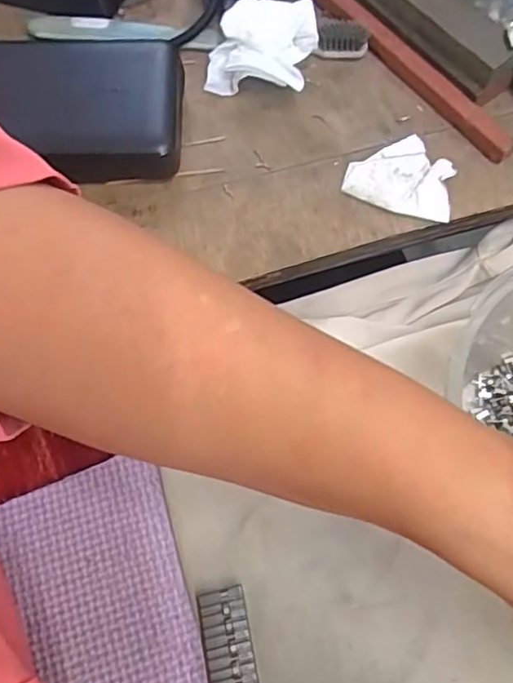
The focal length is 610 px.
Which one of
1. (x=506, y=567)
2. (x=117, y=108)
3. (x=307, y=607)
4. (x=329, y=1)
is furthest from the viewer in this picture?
(x=329, y=1)

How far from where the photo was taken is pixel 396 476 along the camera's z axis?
14.9 centimetres

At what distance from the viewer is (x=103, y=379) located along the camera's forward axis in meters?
0.169

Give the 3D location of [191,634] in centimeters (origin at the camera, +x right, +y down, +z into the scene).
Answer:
(-2.7, 12.4, 26.8)

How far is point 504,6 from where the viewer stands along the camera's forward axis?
314 mm

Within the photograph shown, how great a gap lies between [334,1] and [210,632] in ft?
1.058

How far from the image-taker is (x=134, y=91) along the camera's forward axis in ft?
0.976

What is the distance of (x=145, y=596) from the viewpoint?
27.4 centimetres

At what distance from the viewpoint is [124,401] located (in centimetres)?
16.9

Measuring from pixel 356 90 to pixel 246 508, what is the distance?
22.4 centimetres

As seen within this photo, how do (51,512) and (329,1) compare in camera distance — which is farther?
(329,1)

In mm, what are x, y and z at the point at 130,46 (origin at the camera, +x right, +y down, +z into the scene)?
(-64, -151, 310)

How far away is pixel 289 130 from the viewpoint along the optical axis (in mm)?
319

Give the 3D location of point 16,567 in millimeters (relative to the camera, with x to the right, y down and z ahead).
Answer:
(-105, 99, 278)

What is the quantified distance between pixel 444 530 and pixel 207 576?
0.155 m

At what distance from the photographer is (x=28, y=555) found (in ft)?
0.920

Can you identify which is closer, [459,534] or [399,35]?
[459,534]

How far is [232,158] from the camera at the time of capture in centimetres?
31.4

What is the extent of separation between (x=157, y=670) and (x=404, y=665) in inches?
4.03

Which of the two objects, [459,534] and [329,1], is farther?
[329,1]

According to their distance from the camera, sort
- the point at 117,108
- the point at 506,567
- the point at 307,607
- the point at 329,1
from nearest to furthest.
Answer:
1. the point at 506,567
2. the point at 307,607
3. the point at 117,108
4. the point at 329,1

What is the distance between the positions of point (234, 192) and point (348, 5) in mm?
127

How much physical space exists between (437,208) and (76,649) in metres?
0.258
